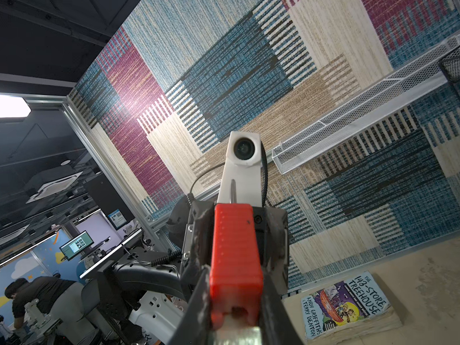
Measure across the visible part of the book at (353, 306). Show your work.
True size ≈ 19.3 cm
Edge pixels: (303, 320), (386, 298)
Size in the image = √((386 - 303)² + (320 - 298)²) = 86 px
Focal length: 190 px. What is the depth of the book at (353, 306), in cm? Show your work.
Depth = focal length · true size / size in the image = 190 · 19.3 / 86 = 42.6 cm
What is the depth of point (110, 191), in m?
0.83
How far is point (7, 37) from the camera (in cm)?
201.7
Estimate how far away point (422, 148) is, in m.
0.50
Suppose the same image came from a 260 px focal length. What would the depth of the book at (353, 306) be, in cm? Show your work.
Depth = focal length · true size / size in the image = 260 · 19.3 / 86 = 58.3 cm
